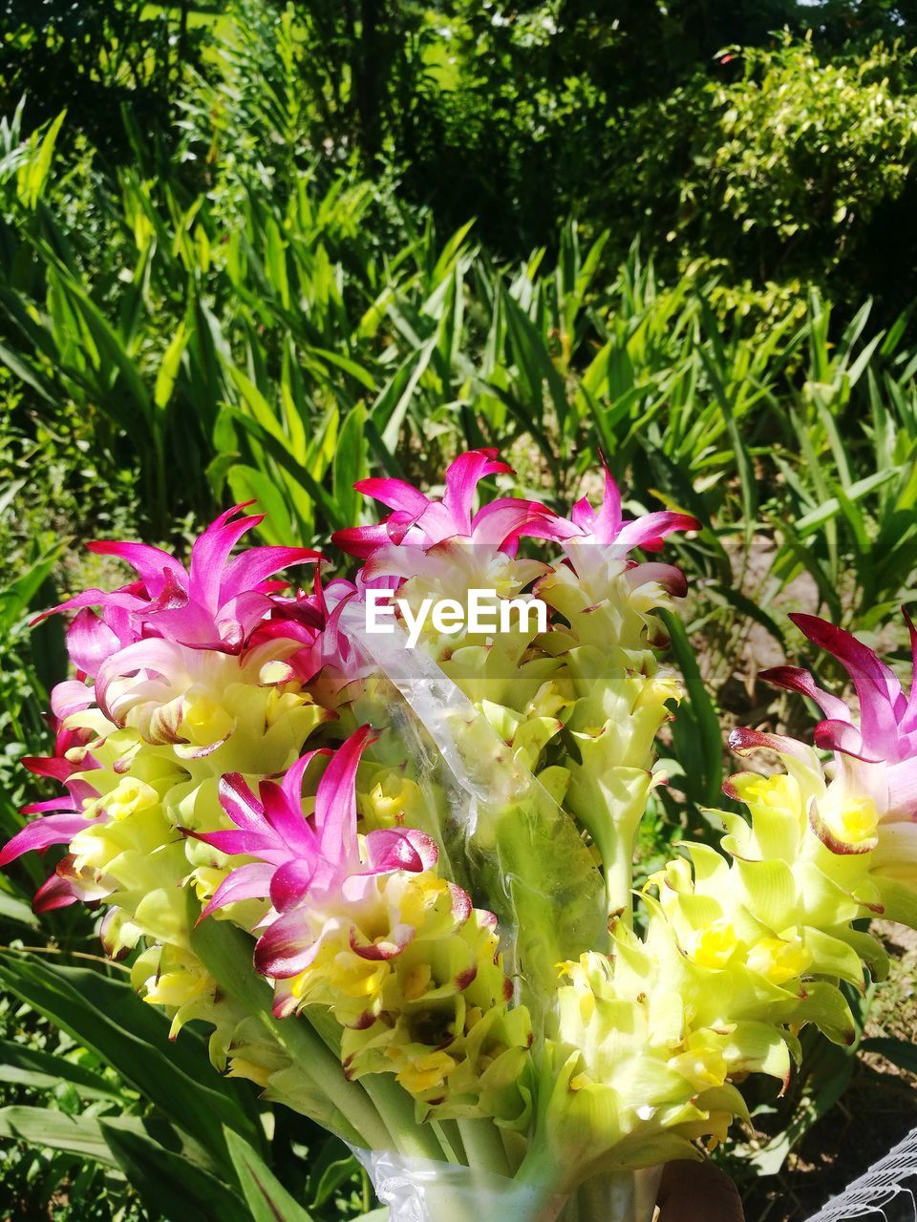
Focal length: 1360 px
From point (162, 788) to the pink flower at (181, 596) it is 61 mm.
Seen from the camera, the green stem at (402, 1120) lies at a depth of 431 mm.
The green leaf at (698, 709) has a depth from the camera of 863 mm.
A string stretched from the green stem at (402, 1120) to the green leaf at (698, 709) would measure 475 mm.
The distance of the plastic wrap at (494, 816) from point (740, 989) is about 91 mm.
The distance from point (481, 1003) to point (67, 930) is 607 mm.
Depth-wise, of the pink flower at (181, 596) and point (67, 930), the nearer is the pink flower at (181, 596).
